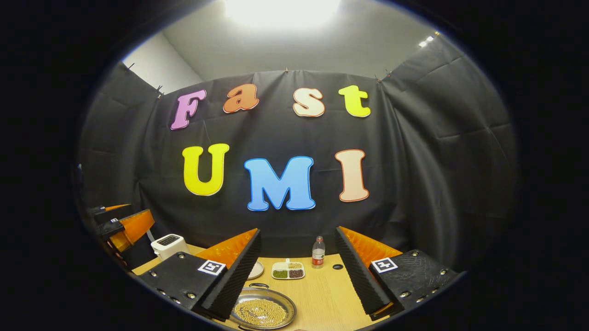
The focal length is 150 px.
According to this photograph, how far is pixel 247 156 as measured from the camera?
733 millimetres

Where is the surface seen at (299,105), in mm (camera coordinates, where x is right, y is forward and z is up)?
(24, 778, 421)

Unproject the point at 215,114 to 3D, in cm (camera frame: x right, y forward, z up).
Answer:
(-48.4, 74.1, 37.8)

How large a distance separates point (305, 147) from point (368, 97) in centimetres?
60.7

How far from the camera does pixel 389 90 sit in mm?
722

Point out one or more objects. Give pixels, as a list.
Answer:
- white toaster (170, 244)
- water bottle (317, 251)

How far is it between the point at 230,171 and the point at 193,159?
24.8cm

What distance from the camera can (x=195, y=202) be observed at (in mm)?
672

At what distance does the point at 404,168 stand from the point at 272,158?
72.1cm

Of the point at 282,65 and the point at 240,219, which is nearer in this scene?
the point at 240,219

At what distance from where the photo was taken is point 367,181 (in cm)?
72.6

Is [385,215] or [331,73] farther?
[331,73]

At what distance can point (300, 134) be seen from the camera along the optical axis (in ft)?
2.471

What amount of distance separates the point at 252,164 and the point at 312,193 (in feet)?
1.122

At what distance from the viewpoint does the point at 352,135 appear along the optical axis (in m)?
0.757

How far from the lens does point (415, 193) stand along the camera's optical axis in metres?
0.563

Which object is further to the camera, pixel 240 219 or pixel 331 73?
pixel 331 73

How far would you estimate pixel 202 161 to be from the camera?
2.296ft
